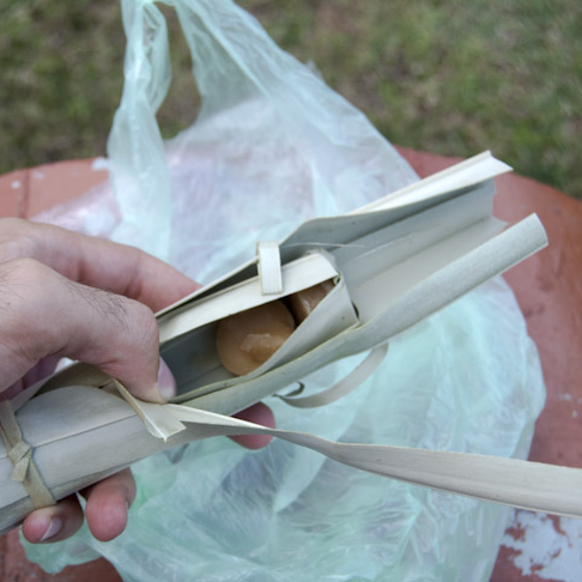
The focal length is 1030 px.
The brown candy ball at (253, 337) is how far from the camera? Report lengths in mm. Roughly 394 millimeters.
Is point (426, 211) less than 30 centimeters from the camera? No
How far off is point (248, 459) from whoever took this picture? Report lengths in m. It's roughly 0.449 meters from the lens.
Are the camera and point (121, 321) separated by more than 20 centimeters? Yes
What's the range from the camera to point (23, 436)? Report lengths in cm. About 37.4 centimeters.
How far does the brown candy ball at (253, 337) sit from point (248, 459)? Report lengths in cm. About 7.8 centimeters.
